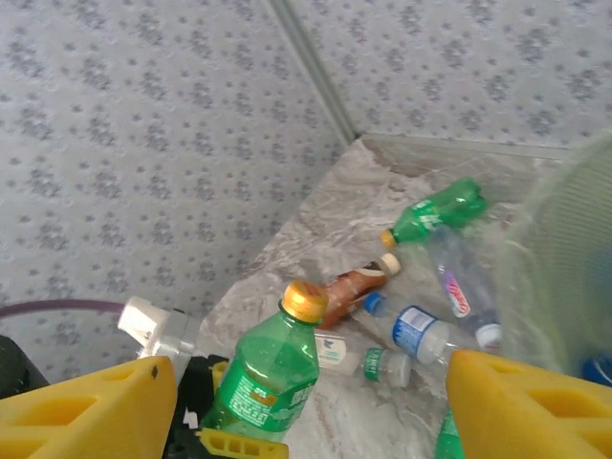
Who's farther from the camera here, the spot at (221, 197) or the red-orange bottle located at (352, 287)? -> The spot at (221, 197).
Tell me if the bin wall located at (564, 258) is nearer to the camera than 10 centimetres. Return a boolean. -> False
What's the z-distance of the spot at (278, 371) from the camera? Measure in centimeters. Roughly is fine. Say it as you would aloud. -> Twenty-four centimetres.
Camera-to-spot at (288, 255) range? Measure in centimeters. Roughly is fine. Say it as you would aloud. -> Seventy-three centimetres.
Say which is nearer to the lens: the spot at (583, 303) or the spot at (233, 107). -> The spot at (583, 303).
Quick one: depth of the spot at (503, 295)? Measure in centimeters. Roughly is fine. Say it as you would aloud. -> Eighteen centimetres.
